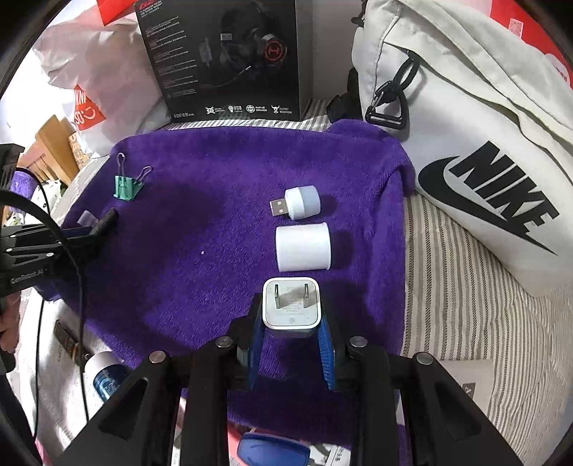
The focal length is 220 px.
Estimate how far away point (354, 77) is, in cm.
23.2
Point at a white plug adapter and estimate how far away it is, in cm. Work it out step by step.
Position in the image: (291, 301)
Endpoints: (262, 307), (321, 307)
Span in pixels = 321 - 262 = 59 px
Real span ≈ 2.7 cm
Distance = focal length · real span / span in pixels = 220 · 2.7 / 59 = 10.1 cm
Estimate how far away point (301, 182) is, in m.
0.18
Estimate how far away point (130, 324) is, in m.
0.13
